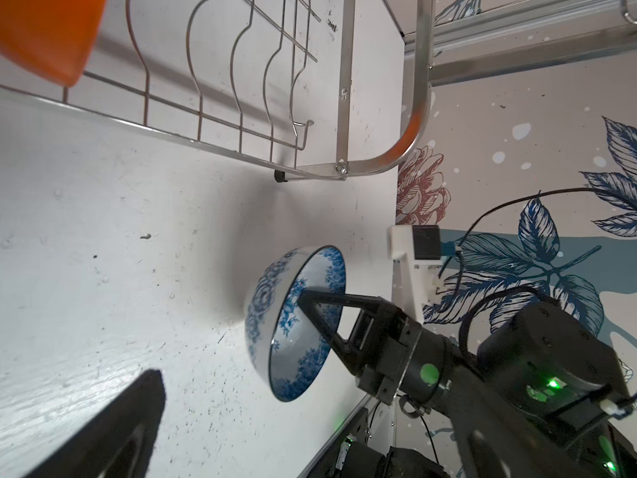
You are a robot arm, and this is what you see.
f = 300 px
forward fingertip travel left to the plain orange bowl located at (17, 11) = 1.7 centimeters
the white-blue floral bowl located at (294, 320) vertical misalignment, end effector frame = 12.9 centimeters down
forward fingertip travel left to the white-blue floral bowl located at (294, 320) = 15.3 centimeters
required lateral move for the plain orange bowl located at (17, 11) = Left
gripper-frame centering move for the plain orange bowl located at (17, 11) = 6.3 centimeters left; 9.6 centimeters up
